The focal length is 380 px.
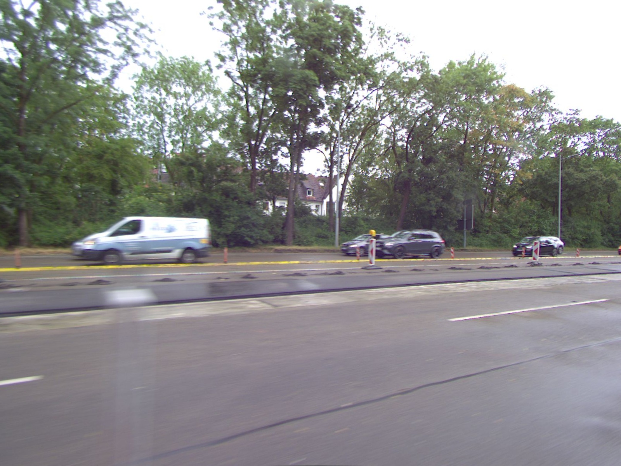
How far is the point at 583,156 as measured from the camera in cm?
4490

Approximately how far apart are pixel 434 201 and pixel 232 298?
1037 inches

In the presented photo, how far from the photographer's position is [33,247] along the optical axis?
67.2ft

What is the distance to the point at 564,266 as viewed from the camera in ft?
59.1

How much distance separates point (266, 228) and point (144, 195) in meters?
8.46

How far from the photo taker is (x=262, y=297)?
896 centimetres

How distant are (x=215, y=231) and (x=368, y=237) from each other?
6775 millimetres

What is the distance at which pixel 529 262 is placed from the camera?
19.5 m

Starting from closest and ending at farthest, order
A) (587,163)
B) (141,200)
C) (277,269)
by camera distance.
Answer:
1. (277,269)
2. (141,200)
3. (587,163)

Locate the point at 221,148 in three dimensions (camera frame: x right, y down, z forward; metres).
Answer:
(-6.12, -5.55, 26.46)

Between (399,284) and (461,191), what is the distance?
2536 centimetres

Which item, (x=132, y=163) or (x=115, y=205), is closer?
(x=115, y=205)

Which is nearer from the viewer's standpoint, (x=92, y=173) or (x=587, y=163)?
(x=92, y=173)

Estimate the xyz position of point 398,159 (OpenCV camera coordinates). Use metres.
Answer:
(8.78, -7.03, 37.93)

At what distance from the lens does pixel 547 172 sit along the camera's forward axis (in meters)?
44.0

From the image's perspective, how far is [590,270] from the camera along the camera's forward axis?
1669cm

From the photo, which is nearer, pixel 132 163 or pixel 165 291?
pixel 165 291

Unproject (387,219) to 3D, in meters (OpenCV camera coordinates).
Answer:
(7.24, -1.17, 35.89)

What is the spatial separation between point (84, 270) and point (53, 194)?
47.5 ft

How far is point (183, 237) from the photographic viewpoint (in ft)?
53.8

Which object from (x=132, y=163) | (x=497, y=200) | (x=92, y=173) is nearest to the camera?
(x=92, y=173)

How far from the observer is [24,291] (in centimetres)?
851

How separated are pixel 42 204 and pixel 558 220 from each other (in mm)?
46899
